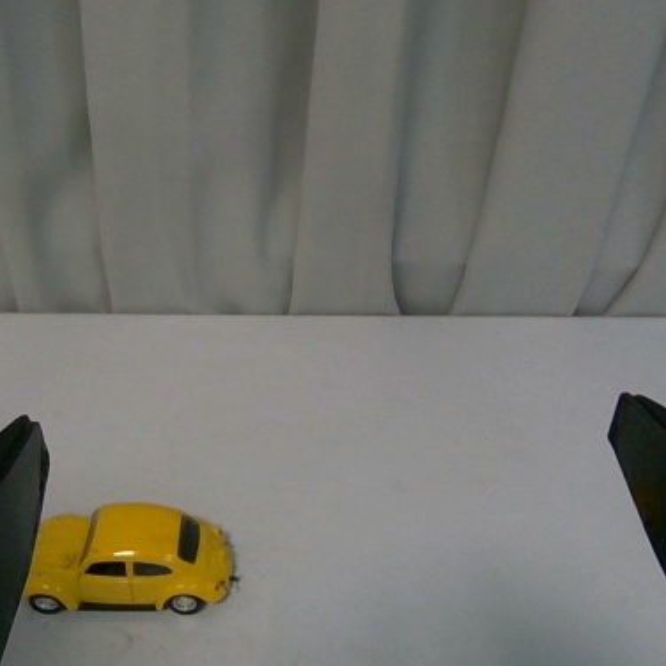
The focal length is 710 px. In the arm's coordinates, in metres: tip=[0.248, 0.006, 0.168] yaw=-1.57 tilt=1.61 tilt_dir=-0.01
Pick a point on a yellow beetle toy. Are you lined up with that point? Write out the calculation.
Yellow beetle toy: pixel (130, 560)
Going straight down, the gripper lands: below the picture
Error right in the picture: about -0.064 m
Error up in the picture: about 0.152 m
Picture right, in the arm's axes = (cos(yaw), sin(yaw)) = (cos(-1.57), sin(-1.57)) = (0.001, -1.000)
Picture up, in the arm's axes = (-sin(yaw), cos(yaw)) = (1.000, 0.001)
Move = error right * picture right + error up * picture up = -0.064 * (0.001, -1.000) + 0.152 * (1.000, 0.001) = (0.152, 0.064) m
New position = tip + move = (0.248, 0.006) + (0.152, 0.064) = (0.400, 0.070) m
Length of the move = sqrt(0.152^2 + 0.064^2) = 0.165 m
Lined up (within 0.02 m)? 0.165 >= 0.02, so no
